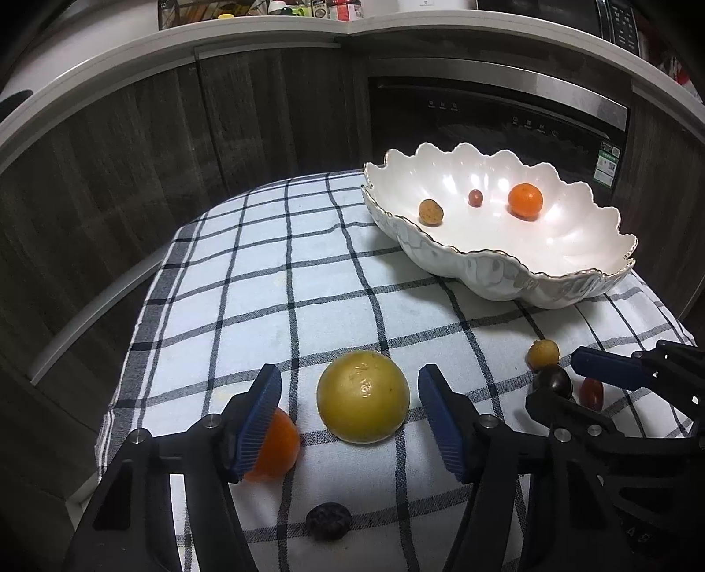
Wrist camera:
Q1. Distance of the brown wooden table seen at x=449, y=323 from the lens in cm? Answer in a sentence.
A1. This photo doesn't show any brown wooden table.

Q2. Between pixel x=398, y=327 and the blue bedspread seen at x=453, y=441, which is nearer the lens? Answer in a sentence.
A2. There isn't a blue bedspread in this view.

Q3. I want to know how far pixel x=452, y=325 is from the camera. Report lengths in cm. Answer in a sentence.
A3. It's about 18.6 cm away.

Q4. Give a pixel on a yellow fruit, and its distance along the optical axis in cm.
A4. x=362, y=396, 11.4 cm

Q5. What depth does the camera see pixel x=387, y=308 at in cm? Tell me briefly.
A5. 20.3 cm.

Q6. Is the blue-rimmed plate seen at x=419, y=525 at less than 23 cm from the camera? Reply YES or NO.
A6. No blue-rimmed plate in view, so I can't say.

